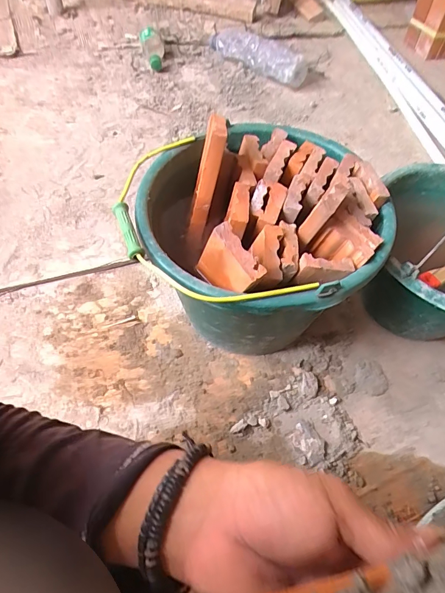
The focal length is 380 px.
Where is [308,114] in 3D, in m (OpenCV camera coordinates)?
(0.216, -0.460, 0.959)

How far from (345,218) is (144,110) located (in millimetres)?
681

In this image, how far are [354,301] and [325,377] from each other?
0.500ft

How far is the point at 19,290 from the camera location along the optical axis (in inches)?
23.84

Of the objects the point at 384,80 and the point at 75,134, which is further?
the point at 384,80

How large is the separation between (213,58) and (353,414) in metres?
1.04

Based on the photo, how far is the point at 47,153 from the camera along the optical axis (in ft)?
2.58

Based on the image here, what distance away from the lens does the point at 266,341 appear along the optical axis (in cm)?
51.9

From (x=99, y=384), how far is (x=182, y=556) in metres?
0.39

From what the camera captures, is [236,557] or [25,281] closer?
[236,557]

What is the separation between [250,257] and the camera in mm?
351

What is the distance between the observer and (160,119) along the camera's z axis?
35.61 inches

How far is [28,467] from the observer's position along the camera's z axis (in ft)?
0.78

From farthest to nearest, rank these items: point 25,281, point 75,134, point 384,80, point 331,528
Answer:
point 384,80, point 75,134, point 25,281, point 331,528

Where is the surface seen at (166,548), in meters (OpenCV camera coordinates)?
(-0.028, 0.127, 0.191)

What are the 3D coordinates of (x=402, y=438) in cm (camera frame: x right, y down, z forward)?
(25.2, 19.9, 53.4)

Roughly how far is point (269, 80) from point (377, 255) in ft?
2.69

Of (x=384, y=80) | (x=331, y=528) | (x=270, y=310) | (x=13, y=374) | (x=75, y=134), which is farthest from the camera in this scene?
(x=384, y=80)

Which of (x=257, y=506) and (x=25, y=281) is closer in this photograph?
(x=257, y=506)

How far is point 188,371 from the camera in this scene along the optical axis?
1.832 feet

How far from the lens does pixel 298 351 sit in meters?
0.59

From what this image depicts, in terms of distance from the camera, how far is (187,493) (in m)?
0.20
